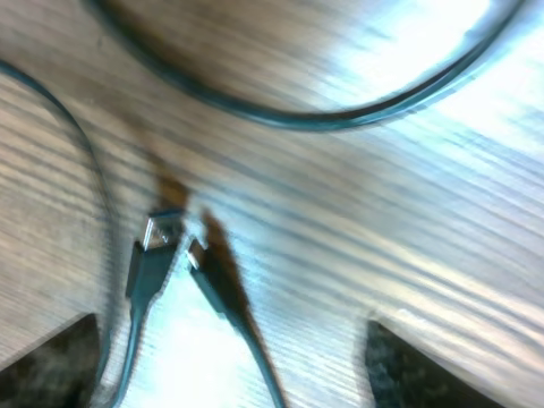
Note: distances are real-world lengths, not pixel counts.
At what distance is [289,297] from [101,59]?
0.104 meters

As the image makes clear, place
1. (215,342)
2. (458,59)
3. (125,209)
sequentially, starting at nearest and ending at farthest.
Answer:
1. (458,59)
2. (125,209)
3. (215,342)

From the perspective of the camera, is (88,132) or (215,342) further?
(215,342)

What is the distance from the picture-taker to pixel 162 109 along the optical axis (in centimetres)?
11.4

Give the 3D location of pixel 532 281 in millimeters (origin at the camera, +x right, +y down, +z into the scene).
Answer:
(86, 26, 130)

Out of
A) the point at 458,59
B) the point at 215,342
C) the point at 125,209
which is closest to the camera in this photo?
the point at 458,59

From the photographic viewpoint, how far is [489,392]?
0.151 metres

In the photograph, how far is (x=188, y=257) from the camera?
128mm

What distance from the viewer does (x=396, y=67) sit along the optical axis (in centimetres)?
10.5

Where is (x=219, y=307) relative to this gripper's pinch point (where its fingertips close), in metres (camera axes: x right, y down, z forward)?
(-0.009, 0.003, 0.037)

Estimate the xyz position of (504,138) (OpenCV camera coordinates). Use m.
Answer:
(0.067, -0.019, 0.112)

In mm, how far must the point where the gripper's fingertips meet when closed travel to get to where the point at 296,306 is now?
51

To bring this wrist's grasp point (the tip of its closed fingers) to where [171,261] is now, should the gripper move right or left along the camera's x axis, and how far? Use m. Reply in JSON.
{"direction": "left", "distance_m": 0.026}

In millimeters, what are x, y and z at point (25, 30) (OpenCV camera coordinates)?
(-76, -54, 106)

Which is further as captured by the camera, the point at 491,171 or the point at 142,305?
the point at 142,305

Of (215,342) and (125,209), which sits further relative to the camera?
(215,342)

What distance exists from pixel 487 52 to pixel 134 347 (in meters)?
0.165

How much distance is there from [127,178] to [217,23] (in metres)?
0.059

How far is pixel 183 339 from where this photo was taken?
0.501 feet

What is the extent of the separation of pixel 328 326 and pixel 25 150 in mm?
129

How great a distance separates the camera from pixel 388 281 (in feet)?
0.440

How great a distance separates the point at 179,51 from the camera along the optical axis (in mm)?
107

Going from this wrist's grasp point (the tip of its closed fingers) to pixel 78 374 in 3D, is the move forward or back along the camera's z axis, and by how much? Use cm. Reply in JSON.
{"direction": "back", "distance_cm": 2.0}

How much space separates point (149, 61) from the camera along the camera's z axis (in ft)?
0.354

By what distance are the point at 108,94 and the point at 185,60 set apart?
0.028 metres

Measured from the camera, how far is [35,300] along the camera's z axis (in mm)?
151

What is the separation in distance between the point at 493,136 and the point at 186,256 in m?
0.106
